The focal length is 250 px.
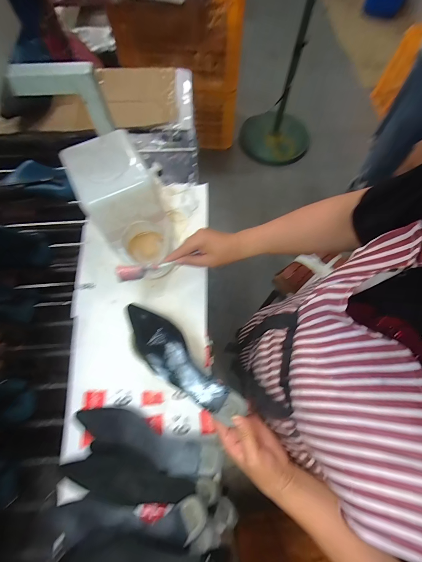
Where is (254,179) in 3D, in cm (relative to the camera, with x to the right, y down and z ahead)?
(29.9, -68.9, 169.6)

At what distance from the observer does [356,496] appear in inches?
7.46

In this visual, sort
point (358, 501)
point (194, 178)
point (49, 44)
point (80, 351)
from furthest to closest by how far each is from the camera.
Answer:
point (49, 44) → point (194, 178) → point (80, 351) → point (358, 501)

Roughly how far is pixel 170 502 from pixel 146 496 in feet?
0.140

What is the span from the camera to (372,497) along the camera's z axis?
0.591 feet

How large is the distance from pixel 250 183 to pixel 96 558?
68.52 inches

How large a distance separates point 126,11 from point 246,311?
1430 millimetres

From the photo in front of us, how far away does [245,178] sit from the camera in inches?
66.42

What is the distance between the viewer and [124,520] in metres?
0.392

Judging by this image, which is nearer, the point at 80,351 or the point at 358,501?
the point at 358,501

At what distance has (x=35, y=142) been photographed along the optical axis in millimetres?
700

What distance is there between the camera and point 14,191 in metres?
0.622

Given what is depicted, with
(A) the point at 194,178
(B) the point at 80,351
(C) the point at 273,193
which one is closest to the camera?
(B) the point at 80,351

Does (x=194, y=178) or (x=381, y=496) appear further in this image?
(x=194, y=178)

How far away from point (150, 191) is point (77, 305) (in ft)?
0.935

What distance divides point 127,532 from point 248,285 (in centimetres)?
95.3

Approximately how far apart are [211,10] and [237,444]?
158.3 cm

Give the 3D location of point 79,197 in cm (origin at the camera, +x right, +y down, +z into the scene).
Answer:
(-22.7, -14.4, 42.9)

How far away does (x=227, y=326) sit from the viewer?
4.013 feet

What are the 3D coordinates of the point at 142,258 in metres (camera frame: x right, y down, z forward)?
(-0.140, -0.046, 0.508)

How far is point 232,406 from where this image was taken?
363mm

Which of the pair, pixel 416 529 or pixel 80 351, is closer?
pixel 416 529

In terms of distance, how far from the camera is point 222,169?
5.857ft
